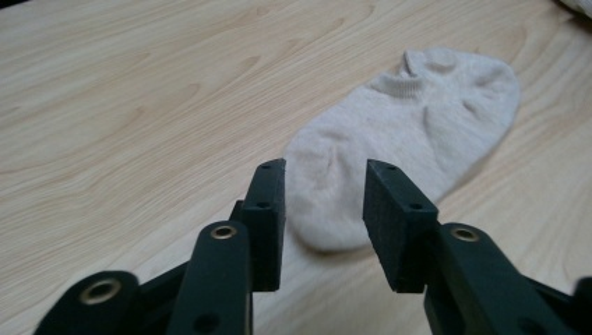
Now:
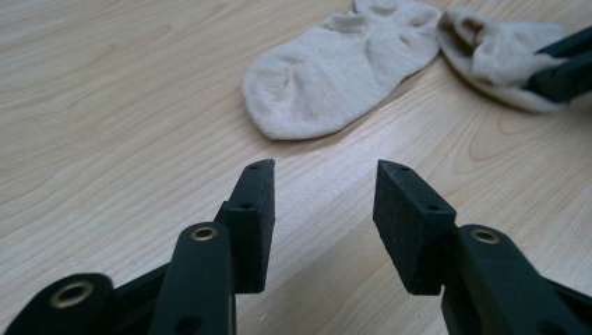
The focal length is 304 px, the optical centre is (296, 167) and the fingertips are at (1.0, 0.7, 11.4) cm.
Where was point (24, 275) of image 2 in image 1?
out of view
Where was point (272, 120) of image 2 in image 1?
[314, 220]
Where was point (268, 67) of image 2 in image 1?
[309, 148]
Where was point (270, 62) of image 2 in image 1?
[310, 140]
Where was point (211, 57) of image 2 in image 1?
[243, 126]
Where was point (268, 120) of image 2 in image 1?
[309, 222]
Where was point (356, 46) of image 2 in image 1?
[411, 116]
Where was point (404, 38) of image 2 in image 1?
[468, 105]
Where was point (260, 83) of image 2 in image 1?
[299, 167]
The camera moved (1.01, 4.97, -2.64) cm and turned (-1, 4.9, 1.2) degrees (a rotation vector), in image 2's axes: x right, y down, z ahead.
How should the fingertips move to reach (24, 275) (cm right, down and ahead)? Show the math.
In image 1: out of view, so can't triangulate
Depth ≈ 13.3 cm
Right of the camera = (x − centre x) × depth / focal length = (24 − 296) × 13.3 / 304 = -11.9 cm
Down from the camera = (y − centre y) × depth / focal length = (275 − 167) × 13.3 / 304 = 4.7 cm
From the fingertips = (right, down, depth) − fingertips = (-11.9, 4.7, 13.3) − (1.0, 0.7, 11.4) = (-12.9, 4.0, 1.9) cm
Between the fingers? no
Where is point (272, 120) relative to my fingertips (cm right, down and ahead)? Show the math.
In image 1: (314, 220)
Lens distortion: small
Corrected for the turn = (314, 220) rotated by (1, -4.9, -1.2) degrees = (289, 214)
Disparity in y = 214 − 120 = 94 px
Pixels from centre = 214 − 167 = 47 px
Depth = (focal length × move down − pixels from centre × move ahead) / disparity = (304 × 4.97 − 47 × (-2.64)) / 94 = (1510.88 − (-124.08)) / 94 = 1634.96 / 94 = 17.4 cm
Right of the camera = (x − centre x) × depth / focal length = (272 − 296) × 17.4 / 304 = -1.4 cm
Down from the camera = (y − centre y) × depth / focal length = (120 − 167) × 17.4 / 304 = -2.7 cm
From the fingertips = (right, down, depth) − fingertips = (-1.4, -2.7, 17.4) − (1.0, 0.7, 11.4) = (-2.4, -3.4, 6.0) cm
Between the fingers? no
